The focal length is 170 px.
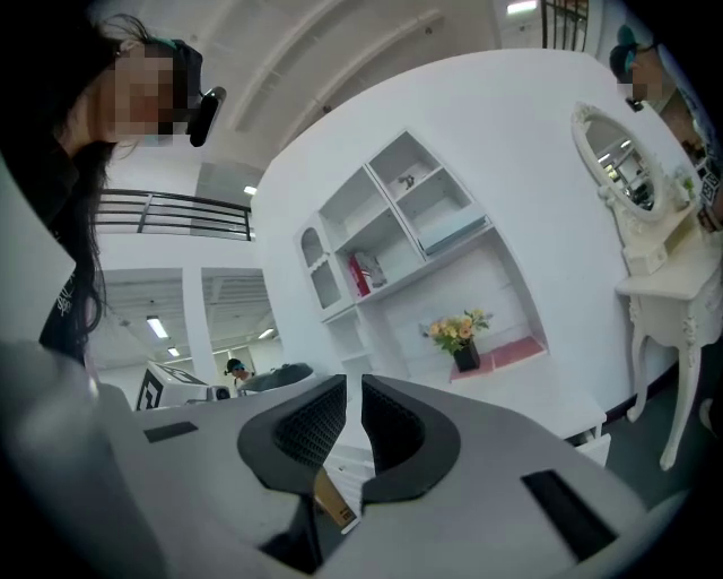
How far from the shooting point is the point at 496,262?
0.685 meters

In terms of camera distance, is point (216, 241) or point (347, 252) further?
point (216, 241)

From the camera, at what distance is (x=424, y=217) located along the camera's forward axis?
87.9 cm

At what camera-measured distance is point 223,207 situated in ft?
7.433

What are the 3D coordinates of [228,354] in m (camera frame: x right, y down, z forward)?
(-4.776, 2.352, 5.125)

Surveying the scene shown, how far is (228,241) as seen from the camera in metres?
1.944

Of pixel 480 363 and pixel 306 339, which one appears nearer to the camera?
pixel 480 363

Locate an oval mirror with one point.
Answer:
(634,171)

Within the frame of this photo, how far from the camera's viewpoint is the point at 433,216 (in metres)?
0.849

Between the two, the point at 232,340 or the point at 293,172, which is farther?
the point at 232,340

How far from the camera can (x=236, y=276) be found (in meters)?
2.058

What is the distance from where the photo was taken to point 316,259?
42.00 inches

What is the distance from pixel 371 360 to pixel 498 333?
0.796m

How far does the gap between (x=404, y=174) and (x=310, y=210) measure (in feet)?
3.016

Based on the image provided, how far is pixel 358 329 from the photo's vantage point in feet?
3.844

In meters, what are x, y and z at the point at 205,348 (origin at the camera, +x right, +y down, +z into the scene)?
(-1.492, 0.567, 1.266)

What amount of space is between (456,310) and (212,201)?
11.738 feet

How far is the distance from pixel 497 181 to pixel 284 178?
2.155 meters
